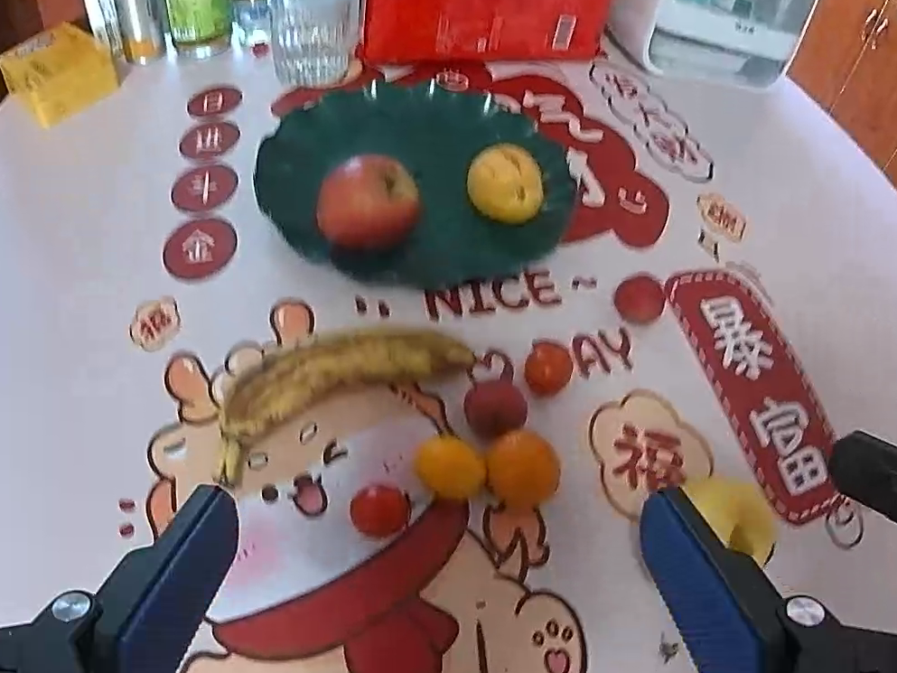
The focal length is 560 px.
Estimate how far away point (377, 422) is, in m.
0.305
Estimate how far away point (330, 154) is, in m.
0.418
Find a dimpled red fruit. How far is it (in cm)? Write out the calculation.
Location: (492, 406)
Edge pixels: (466, 420), (522, 395)
Size in the image = √((522 − 466)² + (420 − 395)²) = 61 px
Real size ≈ 3.2 cm
Distance from the camera = focal length × real size / size in the image = 560 × 3.2 / 61 = 29.4 cm
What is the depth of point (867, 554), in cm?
27.7
